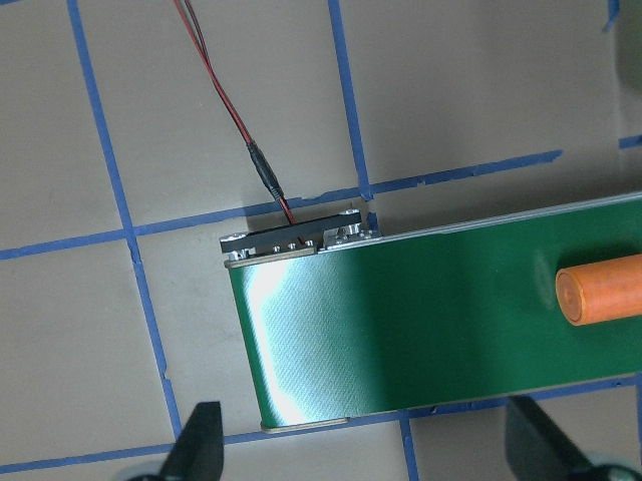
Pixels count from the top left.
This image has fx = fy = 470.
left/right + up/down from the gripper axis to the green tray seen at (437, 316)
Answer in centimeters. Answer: Go 8.3 cm right and 3.2 cm down.
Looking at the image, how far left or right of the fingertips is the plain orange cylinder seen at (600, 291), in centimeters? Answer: Probably 20.0 cm right.
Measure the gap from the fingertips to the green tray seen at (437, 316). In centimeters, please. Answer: Estimated at 24.9 cm.
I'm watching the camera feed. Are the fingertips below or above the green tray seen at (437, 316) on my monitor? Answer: In the picture, the fingertips are below the green tray seen at (437, 316).
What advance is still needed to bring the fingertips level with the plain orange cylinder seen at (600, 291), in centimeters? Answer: About 20.1 cm.
